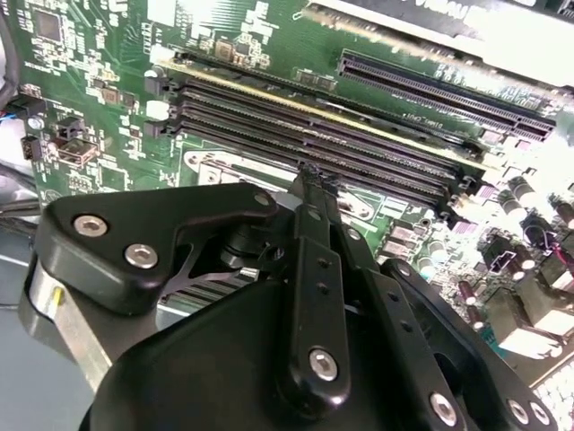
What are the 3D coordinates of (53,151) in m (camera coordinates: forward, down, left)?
(0.185, -0.033, 0.122)

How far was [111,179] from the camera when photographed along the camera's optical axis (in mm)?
203

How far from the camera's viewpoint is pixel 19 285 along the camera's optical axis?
0.771 ft

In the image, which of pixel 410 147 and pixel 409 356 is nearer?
pixel 409 356

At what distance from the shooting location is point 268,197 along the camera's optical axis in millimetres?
115

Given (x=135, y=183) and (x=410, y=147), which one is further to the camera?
(x=135, y=183)

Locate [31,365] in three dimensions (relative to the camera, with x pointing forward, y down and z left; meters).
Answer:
(0.201, 0.086, 0.145)

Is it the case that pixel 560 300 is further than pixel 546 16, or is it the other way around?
pixel 560 300

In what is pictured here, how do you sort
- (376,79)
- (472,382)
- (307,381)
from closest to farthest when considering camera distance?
(307,381)
(472,382)
(376,79)

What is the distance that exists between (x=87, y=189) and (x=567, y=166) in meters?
0.25

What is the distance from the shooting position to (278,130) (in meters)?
0.17

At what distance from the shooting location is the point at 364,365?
76 millimetres

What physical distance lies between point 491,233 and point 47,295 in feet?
0.62

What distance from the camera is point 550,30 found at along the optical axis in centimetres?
7.4

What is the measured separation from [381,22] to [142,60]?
12.4 centimetres

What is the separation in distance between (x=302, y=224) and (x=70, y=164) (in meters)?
0.16

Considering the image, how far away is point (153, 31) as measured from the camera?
0.504 ft

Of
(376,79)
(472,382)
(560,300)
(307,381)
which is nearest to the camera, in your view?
(307,381)

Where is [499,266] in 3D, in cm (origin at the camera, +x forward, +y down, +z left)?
(18.2, 2.7, -11.0)

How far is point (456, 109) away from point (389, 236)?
2.83 inches

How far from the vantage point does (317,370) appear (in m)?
0.06

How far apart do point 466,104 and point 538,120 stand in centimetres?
2.9

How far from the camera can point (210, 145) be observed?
181 mm
